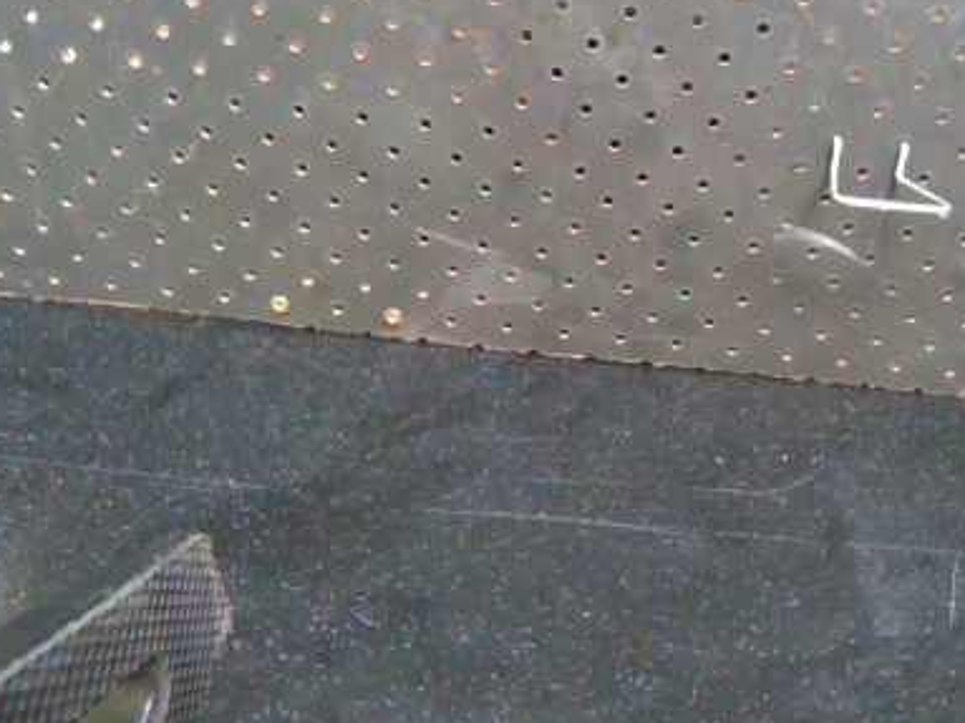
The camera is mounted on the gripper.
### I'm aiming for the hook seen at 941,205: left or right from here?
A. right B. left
A. right

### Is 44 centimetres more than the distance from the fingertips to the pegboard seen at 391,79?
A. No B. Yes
B. Yes

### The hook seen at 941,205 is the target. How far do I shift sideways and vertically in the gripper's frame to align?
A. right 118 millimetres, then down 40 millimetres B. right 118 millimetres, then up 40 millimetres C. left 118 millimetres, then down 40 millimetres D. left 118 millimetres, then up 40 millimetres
A. right 118 millimetres, then down 40 millimetres

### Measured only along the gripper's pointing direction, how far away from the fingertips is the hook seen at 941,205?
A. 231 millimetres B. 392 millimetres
A. 231 millimetres

